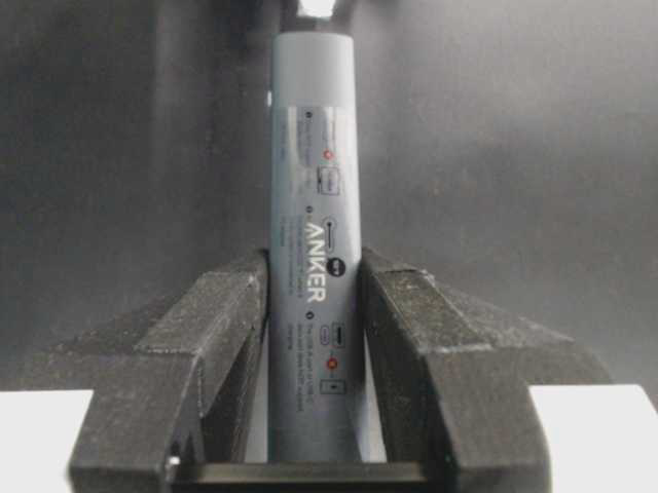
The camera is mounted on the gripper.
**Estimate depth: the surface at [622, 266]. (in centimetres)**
About 26.3 centimetres.

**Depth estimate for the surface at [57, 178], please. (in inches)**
About 9.6 inches.

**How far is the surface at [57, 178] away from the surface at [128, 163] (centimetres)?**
About 2.6 centimetres.

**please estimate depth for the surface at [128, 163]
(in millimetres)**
About 250 millimetres.

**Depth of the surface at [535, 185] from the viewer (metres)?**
About 0.264 metres.

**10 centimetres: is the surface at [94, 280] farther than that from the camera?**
Yep.

